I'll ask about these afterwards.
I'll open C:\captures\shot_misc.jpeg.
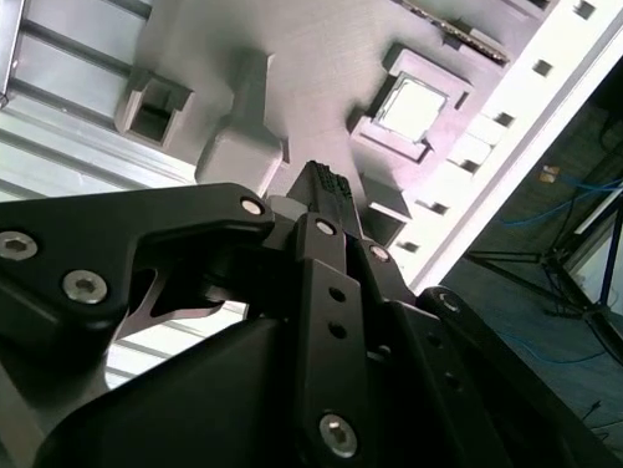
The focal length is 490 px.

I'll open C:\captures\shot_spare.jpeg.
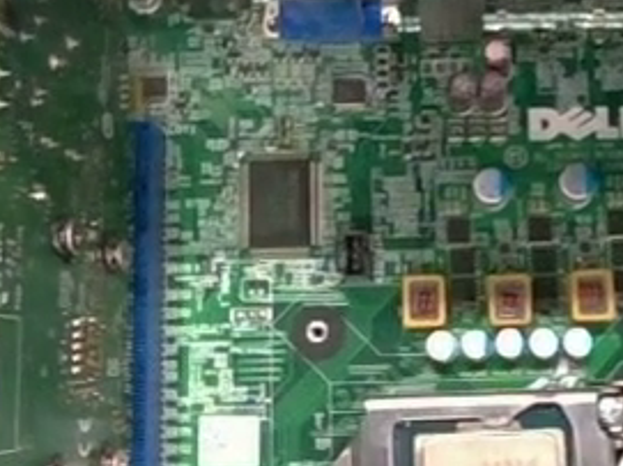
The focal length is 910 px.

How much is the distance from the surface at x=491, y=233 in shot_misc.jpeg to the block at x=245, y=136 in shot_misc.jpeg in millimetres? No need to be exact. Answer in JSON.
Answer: {"estimate_mm": 1379}
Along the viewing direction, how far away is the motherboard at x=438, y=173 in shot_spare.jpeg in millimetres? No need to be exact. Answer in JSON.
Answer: {"estimate_mm": 205}
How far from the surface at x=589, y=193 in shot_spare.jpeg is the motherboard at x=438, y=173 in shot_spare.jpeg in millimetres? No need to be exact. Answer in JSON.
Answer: {"estimate_mm": 34}
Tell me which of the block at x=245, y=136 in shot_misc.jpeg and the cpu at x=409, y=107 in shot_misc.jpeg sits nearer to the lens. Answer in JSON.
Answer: {"estimate": "block"}
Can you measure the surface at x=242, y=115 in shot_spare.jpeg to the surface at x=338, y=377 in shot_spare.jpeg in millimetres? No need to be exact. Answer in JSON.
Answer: {"estimate_mm": 63}
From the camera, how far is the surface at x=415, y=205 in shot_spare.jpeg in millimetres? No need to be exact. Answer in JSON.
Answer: {"estimate_mm": 204}
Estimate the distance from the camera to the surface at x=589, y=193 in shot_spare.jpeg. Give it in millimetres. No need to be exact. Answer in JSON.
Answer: {"estimate_mm": 192}
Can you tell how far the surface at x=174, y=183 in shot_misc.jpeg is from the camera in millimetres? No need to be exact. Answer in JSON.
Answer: {"estimate_mm": 357}
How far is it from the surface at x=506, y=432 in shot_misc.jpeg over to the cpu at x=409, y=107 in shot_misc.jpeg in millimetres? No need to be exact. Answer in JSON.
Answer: {"estimate_mm": 251}
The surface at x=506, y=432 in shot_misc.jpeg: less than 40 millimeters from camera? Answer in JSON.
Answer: {"estimate": false}
